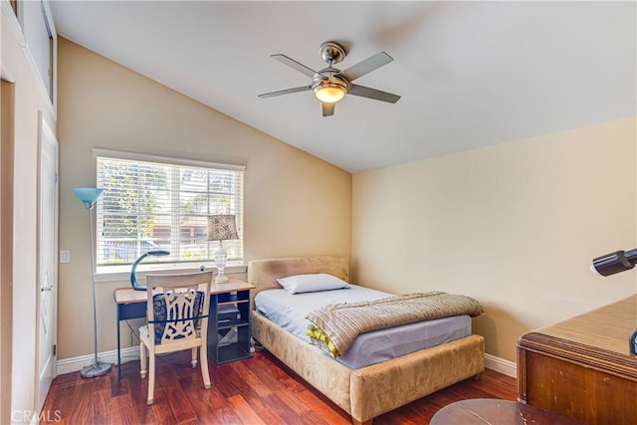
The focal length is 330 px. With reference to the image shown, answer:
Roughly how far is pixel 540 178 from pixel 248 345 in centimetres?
334

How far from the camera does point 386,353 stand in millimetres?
2469

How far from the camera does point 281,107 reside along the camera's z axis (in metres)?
3.65

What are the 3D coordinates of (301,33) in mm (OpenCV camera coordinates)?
(-128, -1318, 2461)

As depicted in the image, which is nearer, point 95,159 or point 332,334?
point 332,334

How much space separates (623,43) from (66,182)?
4.47 m

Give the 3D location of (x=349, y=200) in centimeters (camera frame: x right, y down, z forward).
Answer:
(48, -18, 512)

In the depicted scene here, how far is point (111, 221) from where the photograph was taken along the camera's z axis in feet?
11.5

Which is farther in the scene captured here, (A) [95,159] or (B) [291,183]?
(B) [291,183]

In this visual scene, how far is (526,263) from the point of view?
3.04 meters

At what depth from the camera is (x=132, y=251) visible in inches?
143

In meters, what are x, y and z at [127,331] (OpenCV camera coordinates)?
(-1.98, 1.24, 3.47)

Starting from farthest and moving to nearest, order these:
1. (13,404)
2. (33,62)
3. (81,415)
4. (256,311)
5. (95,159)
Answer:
(256,311) > (95,159) > (81,415) > (33,62) > (13,404)

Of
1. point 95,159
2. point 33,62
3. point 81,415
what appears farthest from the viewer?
point 95,159

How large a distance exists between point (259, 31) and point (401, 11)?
1088mm

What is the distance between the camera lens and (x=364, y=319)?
8.04 ft

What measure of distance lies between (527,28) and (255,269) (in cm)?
346

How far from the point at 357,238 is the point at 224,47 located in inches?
124

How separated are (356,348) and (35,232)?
7.37ft

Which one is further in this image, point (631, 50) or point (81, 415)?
point (81, 415)

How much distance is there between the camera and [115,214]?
3.53 m

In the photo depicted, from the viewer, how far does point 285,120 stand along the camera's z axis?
3938 millimetres

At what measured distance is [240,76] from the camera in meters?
3.22
